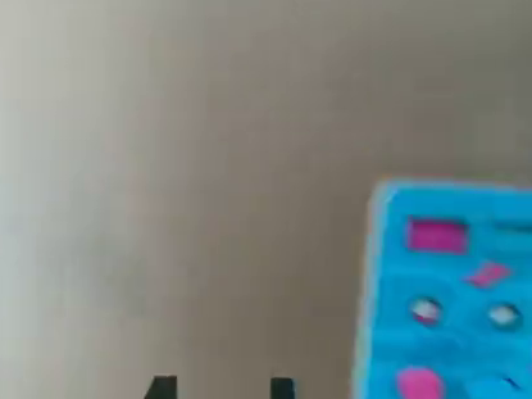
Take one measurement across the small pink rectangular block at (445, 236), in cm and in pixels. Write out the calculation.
Real size ≈ 2.3 cm
Endpoints: (408, 233), (467, 238)
Apparent size = √((467 - 408)² + (238 - 233)²) = 59 px
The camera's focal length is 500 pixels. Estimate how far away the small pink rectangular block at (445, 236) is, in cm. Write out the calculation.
Distance = focal length · real size / apparent size = 500 · 2.3 / 59 = 19.5 cm
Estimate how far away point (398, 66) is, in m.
0.194
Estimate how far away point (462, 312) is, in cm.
20.5
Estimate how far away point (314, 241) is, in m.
0.211
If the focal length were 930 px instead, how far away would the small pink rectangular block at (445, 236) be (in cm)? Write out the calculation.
Distance = focal length · real size / apparent size = 930 · 2.3 / 59 = 36.3 cm
